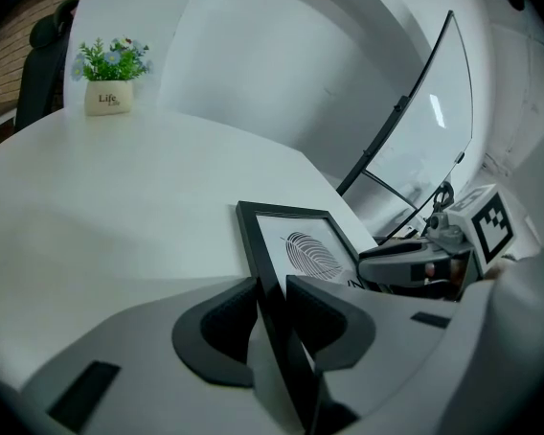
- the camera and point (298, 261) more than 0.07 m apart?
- Yes
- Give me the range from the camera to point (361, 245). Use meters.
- 0.235 m
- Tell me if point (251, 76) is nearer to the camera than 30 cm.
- No
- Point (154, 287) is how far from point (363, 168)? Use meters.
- 0.634 m
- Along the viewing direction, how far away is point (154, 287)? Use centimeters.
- 7.6 cm
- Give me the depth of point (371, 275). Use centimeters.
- 14.3 cm
